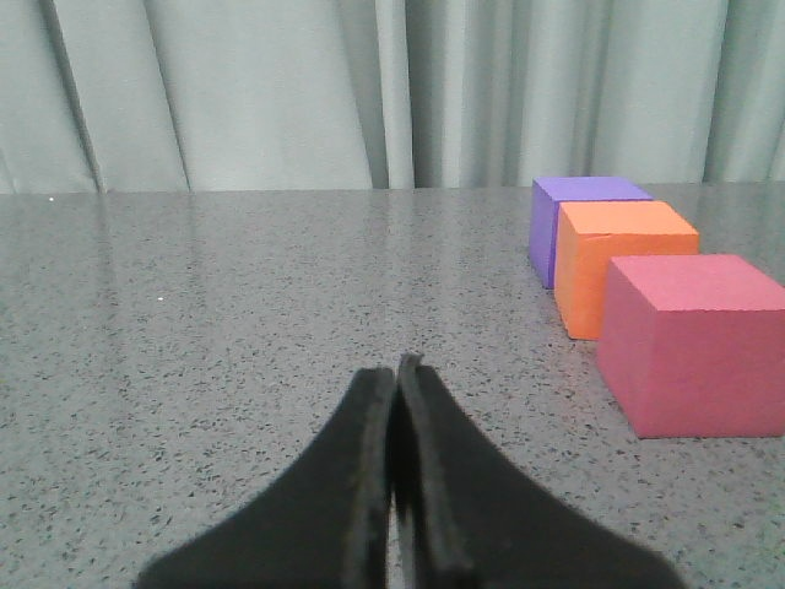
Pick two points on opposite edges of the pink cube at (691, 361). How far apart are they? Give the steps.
Physical span ≈ 8.0 cm
Endpoints: (691, 255), (691, 436)
Span in the image = 436 - 255 = 181 px
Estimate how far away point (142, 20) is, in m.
0.579
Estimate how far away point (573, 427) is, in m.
0.255
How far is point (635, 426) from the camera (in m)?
0.249
